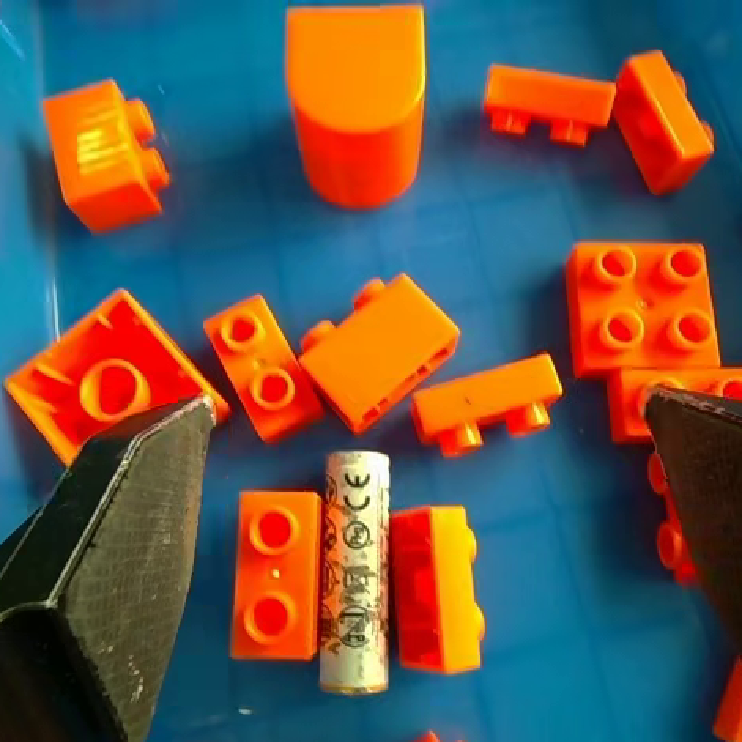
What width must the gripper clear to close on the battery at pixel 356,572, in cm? roughly 1.3 centimeters
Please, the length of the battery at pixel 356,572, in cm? 4.6 centimeters end to end.
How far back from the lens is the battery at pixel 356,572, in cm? The battery at pixel 356,572 sits about 12.2 centimeters away.
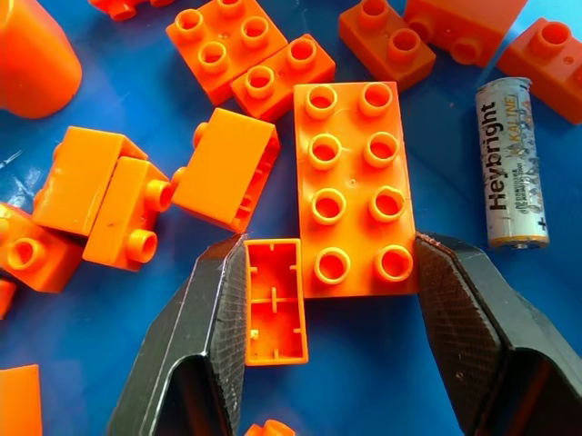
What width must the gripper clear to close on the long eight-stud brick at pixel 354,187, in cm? roughly 3.1 centimeters
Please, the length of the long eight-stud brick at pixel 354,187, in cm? 6.0 centimeters end to end.
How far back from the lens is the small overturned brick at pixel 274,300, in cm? The small overturned brick at pixel 274,300 sits about 9.4 centimeters away.
